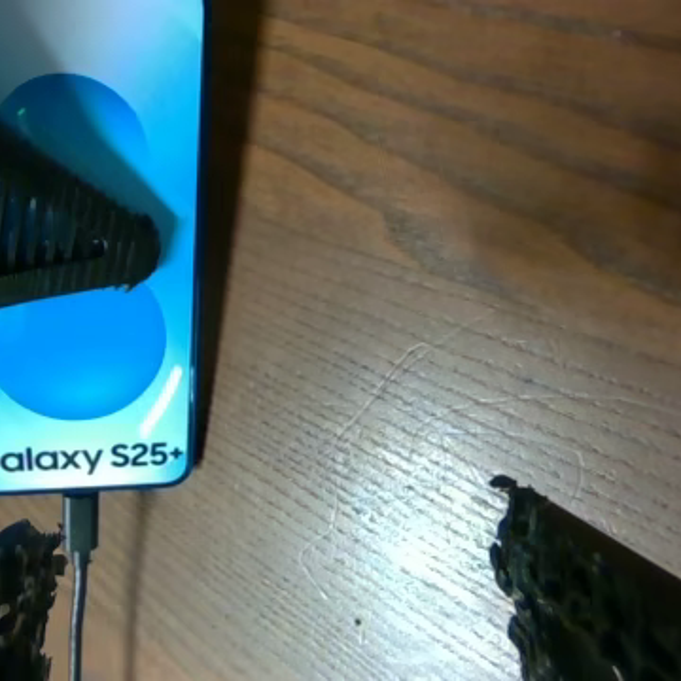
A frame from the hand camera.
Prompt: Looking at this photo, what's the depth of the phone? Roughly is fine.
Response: 19 cm

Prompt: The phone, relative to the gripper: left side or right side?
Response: left

